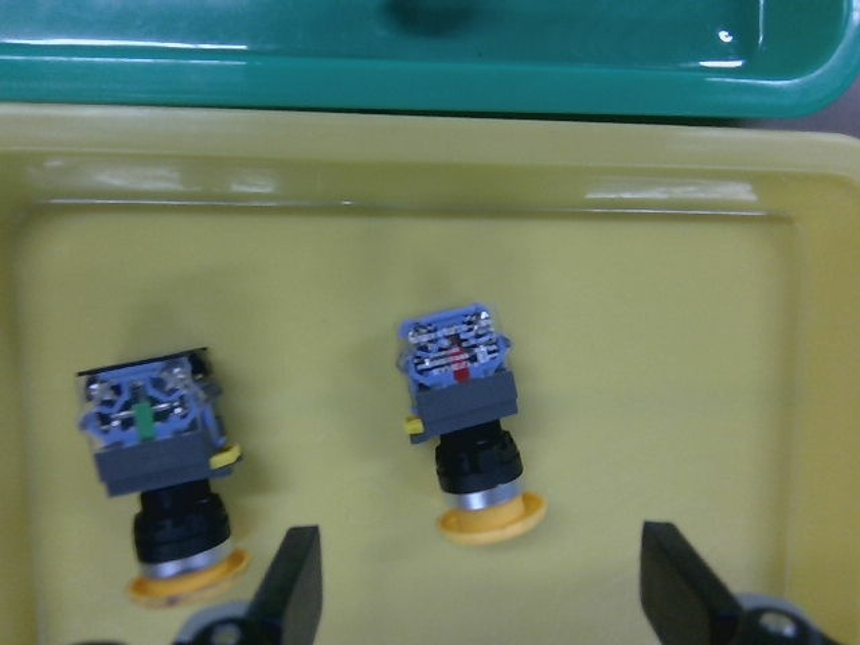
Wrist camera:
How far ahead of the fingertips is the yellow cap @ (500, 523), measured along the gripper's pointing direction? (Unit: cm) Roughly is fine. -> 4 cm
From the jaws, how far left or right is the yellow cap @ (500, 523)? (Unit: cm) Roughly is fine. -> 1 cm to the right
